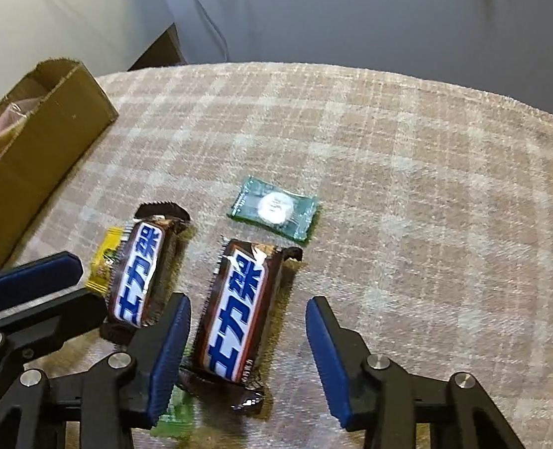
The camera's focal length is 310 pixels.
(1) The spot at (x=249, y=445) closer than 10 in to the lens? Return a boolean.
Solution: true
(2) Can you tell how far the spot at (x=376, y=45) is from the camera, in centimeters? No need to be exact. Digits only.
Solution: 54
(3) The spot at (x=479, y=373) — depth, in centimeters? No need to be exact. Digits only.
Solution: 10
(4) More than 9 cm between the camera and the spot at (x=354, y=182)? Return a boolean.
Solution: true
